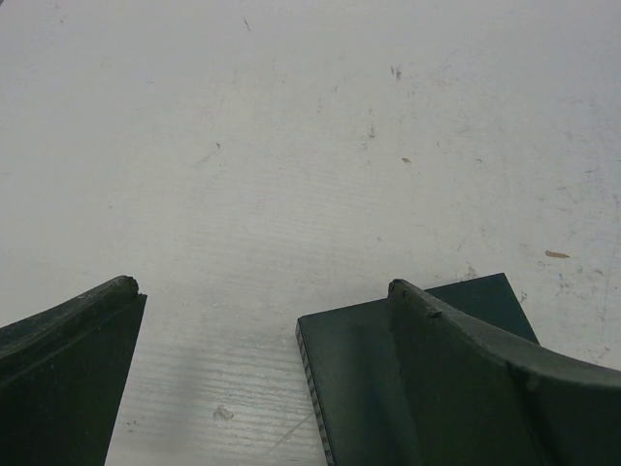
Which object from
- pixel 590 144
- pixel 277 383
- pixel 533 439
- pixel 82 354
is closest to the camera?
pixel 533 439

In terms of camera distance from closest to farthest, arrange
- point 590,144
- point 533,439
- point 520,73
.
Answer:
point 533,439
point 590,144
point 520,73

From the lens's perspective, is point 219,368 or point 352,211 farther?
point 352,211

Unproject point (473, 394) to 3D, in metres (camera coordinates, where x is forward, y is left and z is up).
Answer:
(0.085, -0.032, -0.032)

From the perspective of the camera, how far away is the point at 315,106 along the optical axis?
27.9 cm

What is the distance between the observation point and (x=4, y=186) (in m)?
0.23

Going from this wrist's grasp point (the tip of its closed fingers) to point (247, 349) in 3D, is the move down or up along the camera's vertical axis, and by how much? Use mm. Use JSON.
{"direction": "down", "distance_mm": 37}

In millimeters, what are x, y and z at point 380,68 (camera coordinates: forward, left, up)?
(300, -49, 115)

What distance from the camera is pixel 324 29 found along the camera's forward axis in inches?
12.42

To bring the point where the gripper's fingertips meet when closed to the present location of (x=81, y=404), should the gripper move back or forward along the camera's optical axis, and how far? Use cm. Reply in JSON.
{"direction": "back", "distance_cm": 4.8}

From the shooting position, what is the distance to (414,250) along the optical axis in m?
0.23

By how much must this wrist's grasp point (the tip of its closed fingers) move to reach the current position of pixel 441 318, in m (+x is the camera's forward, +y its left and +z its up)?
(-0.044, -0.049, -0.002)

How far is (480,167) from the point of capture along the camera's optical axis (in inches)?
10.38

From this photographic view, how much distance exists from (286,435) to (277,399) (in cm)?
1.6

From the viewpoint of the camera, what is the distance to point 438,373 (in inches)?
4.11

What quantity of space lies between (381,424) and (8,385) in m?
0.14

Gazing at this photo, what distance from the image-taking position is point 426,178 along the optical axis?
0.26 m

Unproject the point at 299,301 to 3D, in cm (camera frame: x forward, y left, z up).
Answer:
(21.5, 0.6, -3.5)

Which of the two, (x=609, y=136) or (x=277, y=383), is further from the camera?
(x=609, y=136)

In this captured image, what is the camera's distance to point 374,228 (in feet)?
0.78

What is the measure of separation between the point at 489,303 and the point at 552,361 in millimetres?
121

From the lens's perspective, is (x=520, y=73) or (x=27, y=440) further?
(x=520, y=73)

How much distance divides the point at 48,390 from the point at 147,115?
0.22m

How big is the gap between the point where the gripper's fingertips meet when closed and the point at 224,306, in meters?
0.07

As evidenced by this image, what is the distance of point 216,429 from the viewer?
183 millimetres

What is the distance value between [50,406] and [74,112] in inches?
9.18
